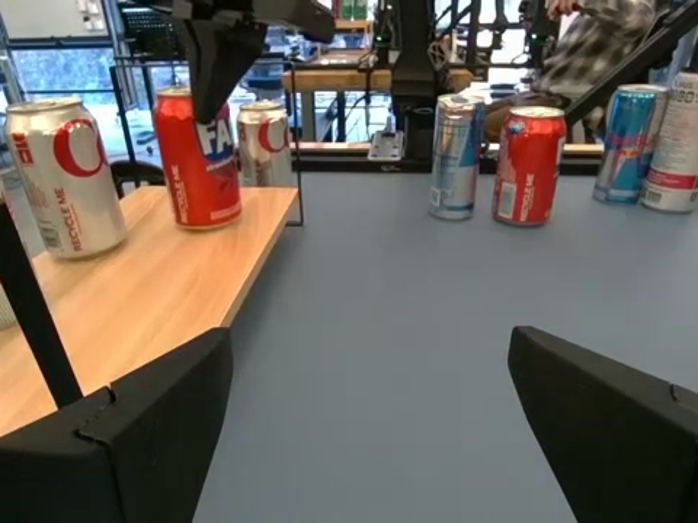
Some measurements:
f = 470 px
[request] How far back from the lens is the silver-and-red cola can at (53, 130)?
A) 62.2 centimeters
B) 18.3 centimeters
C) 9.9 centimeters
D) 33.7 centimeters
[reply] D)
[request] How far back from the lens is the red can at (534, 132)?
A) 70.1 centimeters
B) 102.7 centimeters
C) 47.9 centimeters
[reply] C)
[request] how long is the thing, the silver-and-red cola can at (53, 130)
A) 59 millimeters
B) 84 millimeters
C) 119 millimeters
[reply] C)
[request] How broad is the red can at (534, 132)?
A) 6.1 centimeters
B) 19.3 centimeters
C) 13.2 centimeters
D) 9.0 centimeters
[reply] A)
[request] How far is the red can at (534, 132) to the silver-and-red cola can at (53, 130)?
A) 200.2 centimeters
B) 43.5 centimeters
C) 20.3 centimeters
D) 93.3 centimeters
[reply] B)
